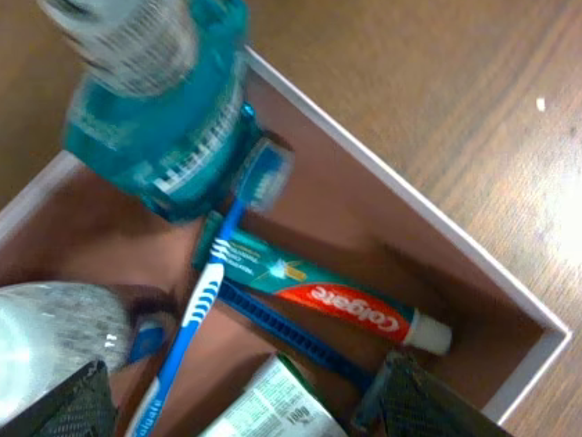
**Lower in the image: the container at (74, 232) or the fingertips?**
In the image, the fingertips appear lower than the container at (74, 232).

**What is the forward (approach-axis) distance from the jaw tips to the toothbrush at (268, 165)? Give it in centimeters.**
About 14.0cm, forward only.

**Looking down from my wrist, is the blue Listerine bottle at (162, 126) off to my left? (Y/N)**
Y

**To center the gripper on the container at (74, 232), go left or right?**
The answer is left.

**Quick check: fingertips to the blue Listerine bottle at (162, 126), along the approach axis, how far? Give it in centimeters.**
Still 6.8cm.

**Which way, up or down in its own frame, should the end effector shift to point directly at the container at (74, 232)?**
Go down.

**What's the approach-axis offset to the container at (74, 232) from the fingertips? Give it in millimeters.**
Estimated 168mm.

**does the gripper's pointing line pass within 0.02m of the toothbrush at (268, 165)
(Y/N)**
Y

